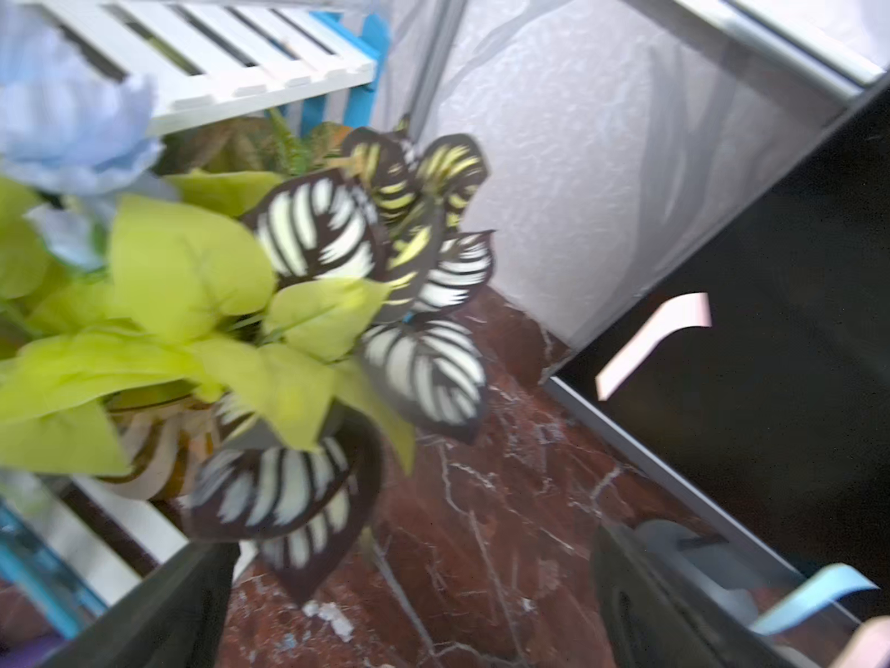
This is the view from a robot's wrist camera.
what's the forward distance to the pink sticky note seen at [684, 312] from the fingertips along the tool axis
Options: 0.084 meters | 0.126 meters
0.126 meters
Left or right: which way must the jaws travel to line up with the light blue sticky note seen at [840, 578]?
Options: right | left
right
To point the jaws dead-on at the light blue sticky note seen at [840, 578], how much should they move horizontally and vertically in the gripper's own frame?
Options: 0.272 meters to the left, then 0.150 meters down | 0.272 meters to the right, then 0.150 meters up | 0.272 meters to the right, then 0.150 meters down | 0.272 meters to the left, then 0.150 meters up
0.272 meters to the right, then 0.150 meters down
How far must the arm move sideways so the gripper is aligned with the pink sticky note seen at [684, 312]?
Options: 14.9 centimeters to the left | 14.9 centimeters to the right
14.9 centimeters to the right
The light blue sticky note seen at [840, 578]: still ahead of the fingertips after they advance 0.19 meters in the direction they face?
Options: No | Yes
No
